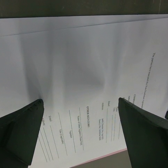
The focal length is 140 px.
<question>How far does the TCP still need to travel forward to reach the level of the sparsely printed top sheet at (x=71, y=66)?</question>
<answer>Around 0.024 meters forward.</answer>
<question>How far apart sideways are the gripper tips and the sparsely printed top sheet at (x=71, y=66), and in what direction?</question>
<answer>About 0.010 meters to the left.</answer>
